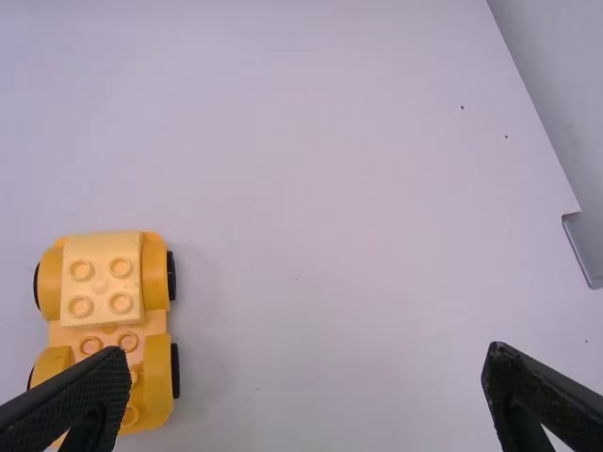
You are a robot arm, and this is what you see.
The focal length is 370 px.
gripper lateral delta to the paler yellow block seen at <104, 284> = 3.5in to the left
jaw tips to the paler yellow block seen at <104, 284> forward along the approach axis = 2.6in
